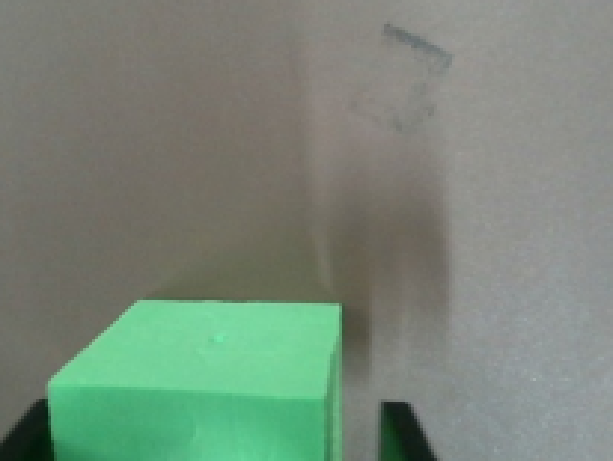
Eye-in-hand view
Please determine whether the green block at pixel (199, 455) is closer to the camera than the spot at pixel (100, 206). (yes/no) Yes.
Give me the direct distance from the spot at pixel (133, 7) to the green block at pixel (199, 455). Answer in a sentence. The distance from the spot at pixel (133, 7) to the green block at pixel (199, 455) is 0.119 metres.
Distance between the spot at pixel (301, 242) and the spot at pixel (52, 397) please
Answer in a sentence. Measured in 3D, the distance from the spot at pixel (301, 242) to the spot at pixel (52, 397) is 0.079 metres.
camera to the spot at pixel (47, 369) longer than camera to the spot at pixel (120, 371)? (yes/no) Yes.
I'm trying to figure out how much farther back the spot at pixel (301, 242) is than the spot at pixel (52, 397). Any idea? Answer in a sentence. The spot at pixel (301, 242) is farther from the camera than the spot at pixel (52, 397) by 0.053 metres.
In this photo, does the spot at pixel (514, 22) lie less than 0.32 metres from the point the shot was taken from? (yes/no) Yes.
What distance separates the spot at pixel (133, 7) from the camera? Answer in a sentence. Relative to the camera, the spot at pixel (133, 7) sits at a depth of 0.164 metres.
